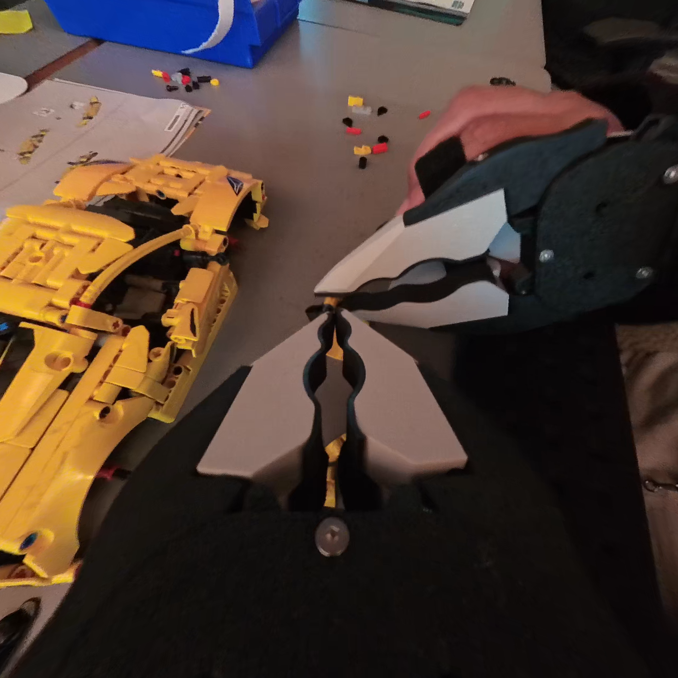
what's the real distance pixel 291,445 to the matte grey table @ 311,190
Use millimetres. Approximately 255 mm.
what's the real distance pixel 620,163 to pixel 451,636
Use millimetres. Approximately 147 mm.
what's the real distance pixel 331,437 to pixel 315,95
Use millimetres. Approximately 389 mm.
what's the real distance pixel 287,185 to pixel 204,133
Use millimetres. Approximately 119 mm.
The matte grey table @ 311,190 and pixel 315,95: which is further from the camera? Pixel 315,95.
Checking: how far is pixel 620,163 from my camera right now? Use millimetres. Approximately 101 mm.
